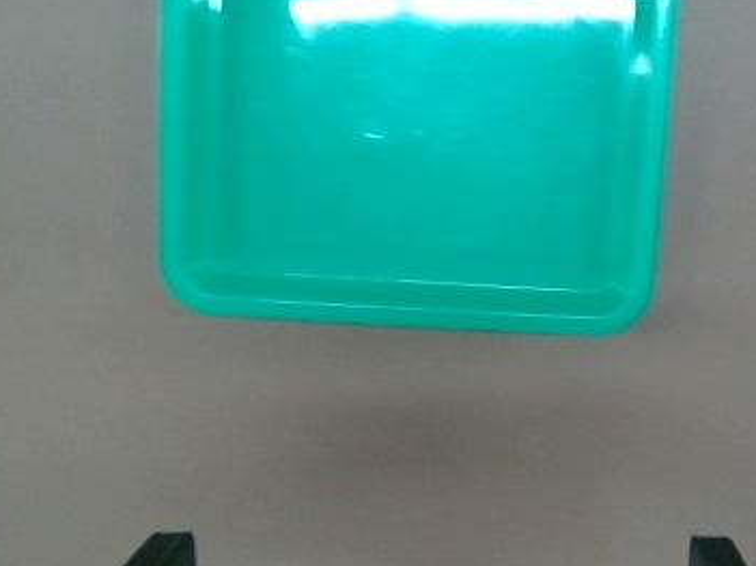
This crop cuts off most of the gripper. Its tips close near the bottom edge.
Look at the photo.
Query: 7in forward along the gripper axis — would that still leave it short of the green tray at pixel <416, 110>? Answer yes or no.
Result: yes
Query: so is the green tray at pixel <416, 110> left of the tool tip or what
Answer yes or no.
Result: yes
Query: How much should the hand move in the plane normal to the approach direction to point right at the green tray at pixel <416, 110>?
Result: 1.8in left, 4.5in up
